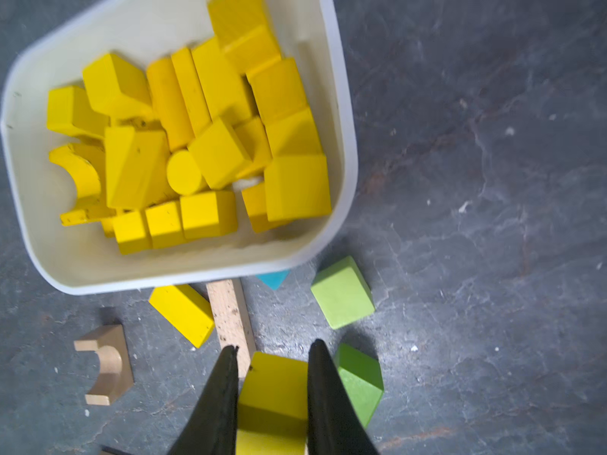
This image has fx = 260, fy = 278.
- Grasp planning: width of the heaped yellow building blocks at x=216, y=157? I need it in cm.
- Roughly 3.5 cm.
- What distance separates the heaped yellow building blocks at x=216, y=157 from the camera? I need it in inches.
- 6.8 in from the camera.
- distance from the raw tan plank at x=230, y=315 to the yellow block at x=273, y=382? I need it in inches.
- Looks like 5.0 in.
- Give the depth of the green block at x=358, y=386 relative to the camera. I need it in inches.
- Roughly 6.4 in from the viewpoint.
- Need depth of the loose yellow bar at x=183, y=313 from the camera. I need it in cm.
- I'd say 21.9 cm.
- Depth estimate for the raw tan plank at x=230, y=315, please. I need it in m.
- Looks like 0.204 m.
